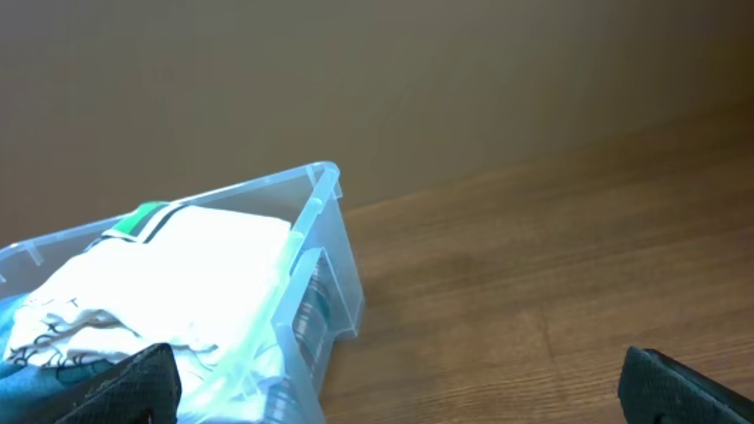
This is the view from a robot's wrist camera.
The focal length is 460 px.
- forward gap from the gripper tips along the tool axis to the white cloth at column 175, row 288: 16.4 centimeters
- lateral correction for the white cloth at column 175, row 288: Left
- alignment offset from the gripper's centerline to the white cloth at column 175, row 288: Left 14.8 centimeters, down 9.8 centimeters
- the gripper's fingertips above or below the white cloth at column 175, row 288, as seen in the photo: Below
